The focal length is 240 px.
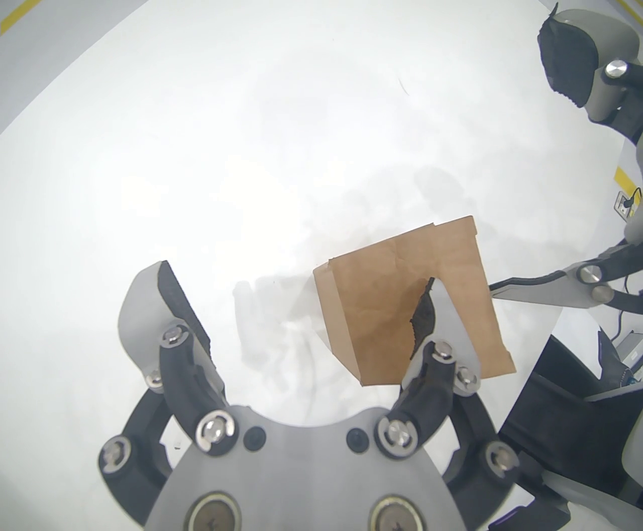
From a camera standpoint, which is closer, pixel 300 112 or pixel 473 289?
pixel 473 289

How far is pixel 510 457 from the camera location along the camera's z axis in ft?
0.197

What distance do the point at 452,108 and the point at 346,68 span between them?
0.133m

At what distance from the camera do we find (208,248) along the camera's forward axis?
0.724 ft

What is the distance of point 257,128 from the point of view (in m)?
0.238

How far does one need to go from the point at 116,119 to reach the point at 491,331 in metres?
0.350

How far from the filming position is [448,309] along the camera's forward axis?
0.098 meters

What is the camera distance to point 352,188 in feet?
0.801

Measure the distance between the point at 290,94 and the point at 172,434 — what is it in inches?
13.54

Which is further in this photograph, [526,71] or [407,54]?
[526,71]

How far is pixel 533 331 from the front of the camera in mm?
253

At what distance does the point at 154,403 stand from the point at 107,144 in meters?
0.259

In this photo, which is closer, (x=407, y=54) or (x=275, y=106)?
(x=275, y=106)

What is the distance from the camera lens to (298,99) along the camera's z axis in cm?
24.7

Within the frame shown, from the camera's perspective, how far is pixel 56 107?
0.216m

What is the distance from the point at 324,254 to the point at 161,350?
0.570 feet

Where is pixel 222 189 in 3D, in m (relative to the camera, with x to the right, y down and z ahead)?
(-0.081, -0.076, 0.228)

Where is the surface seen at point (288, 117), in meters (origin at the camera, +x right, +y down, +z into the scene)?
(-0.019, -0.157, 0.244)

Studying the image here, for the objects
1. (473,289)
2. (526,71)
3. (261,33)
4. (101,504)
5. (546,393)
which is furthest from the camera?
(546,393)

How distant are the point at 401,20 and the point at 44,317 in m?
0.504

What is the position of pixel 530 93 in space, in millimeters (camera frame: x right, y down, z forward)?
(296, -234, 289)

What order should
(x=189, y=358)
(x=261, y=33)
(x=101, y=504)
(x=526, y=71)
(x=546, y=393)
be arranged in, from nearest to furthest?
(x=189, y=358), (x=101, y=504), (x=261, y=33), (x=526, y=71), (x=546, y=393)

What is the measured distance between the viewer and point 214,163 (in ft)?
0.753
